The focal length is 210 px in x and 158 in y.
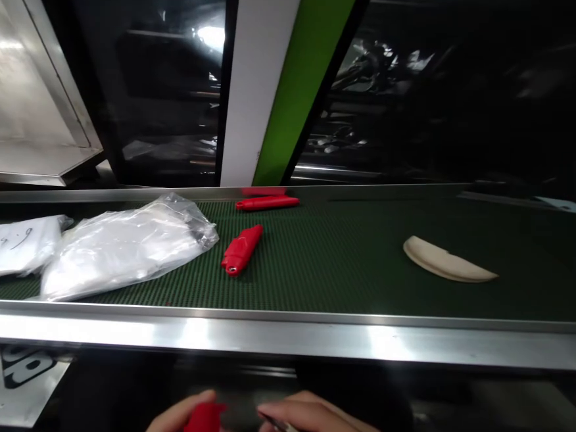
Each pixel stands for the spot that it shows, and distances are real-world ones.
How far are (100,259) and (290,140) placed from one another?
475 millimetres

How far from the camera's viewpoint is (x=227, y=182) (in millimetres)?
507

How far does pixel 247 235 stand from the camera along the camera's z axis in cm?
33.2

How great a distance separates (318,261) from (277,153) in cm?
45.5

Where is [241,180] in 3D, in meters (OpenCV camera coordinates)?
(-0.114, -0.118, 0.510)

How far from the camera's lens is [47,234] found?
255mm

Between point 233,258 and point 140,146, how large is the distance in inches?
27.89

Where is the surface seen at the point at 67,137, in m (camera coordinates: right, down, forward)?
(-0.434, -0.215, 0.323)

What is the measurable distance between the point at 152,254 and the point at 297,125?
17.09 inches

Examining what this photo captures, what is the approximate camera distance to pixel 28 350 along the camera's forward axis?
27.5cm

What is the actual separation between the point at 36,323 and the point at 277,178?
570 mm

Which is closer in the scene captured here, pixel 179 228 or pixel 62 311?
pixel 62 311

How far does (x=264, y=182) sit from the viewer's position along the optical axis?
57.0cm

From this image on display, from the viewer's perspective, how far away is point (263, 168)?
535mm

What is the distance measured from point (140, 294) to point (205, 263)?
0.347 ft

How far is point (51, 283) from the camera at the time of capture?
0.199 metres

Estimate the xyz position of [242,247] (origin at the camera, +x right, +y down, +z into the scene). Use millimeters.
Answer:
(-67, 64, 309)

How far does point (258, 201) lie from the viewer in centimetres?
42.1

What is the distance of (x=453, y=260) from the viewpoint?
0.364 metres
